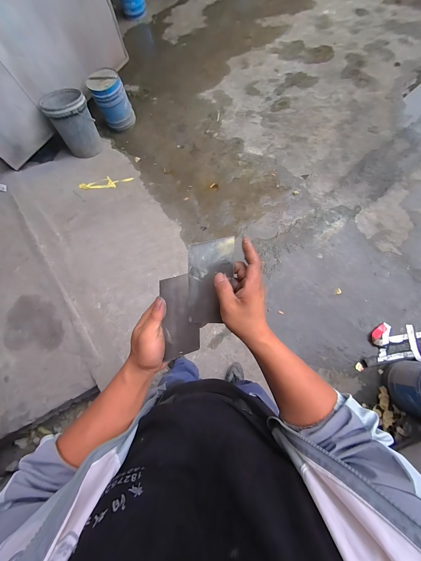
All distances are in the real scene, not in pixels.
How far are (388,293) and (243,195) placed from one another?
3.920 ft

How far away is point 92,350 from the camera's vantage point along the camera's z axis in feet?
4.283

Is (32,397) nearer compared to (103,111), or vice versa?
(32,397)

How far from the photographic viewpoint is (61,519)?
179 millimetres

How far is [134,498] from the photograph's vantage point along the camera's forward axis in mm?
199

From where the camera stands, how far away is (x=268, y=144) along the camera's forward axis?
1.833 meters

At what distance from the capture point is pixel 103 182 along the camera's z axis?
1.777 m

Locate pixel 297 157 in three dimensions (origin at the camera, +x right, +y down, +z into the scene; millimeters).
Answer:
(717, -1010, 1791)

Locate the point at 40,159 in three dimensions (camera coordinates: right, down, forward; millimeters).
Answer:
(-1502, -1070, 1926)

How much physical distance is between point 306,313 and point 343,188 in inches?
40.62

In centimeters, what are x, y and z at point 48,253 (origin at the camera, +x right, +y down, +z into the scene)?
(-111.1, -18.8, 149.3)

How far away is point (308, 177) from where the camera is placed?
173.9cm

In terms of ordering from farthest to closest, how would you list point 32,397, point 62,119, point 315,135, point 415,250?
1. point 315,135
2. point 62,119
3. point 415,250
4. point 32,397

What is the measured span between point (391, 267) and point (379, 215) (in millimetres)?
414

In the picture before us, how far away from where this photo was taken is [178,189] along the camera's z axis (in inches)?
69.98

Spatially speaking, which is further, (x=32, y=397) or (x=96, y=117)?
(x=96, y=117)

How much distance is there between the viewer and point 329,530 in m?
0.170

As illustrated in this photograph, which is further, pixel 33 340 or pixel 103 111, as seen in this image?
pixel 103 111

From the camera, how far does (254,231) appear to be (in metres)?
1.594

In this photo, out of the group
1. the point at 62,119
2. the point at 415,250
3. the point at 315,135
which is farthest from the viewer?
the point at 315,135

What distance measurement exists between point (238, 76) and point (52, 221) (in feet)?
7.159

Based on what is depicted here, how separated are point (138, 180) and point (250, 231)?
1.046 metres

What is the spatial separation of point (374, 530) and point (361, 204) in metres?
1.867
